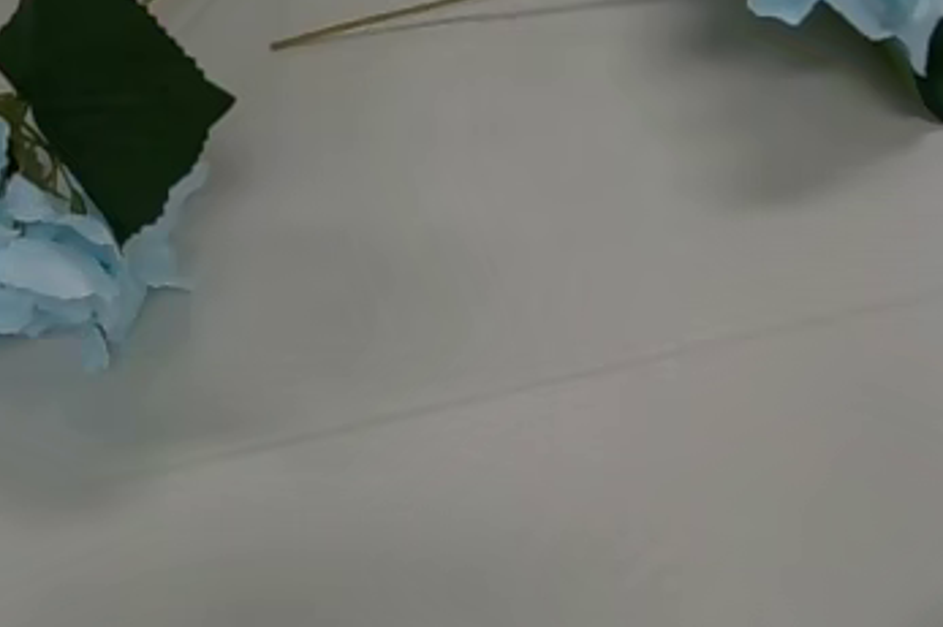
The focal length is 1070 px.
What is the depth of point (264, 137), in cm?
42.5
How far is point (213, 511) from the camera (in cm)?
35.2
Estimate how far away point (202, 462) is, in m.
0.36
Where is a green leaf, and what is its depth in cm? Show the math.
Pixel: (107, 88)
Endpoints: (19, 8), (182, 176)
Size in the image = sqrt((182 - 19)^2 + (176 - 8)^2) = 234 px
Actual size ≈ 6.9 cm
Depth = focal length * actual size / size in the image = 1070 * 6.9 / 234 = 31.6 cm
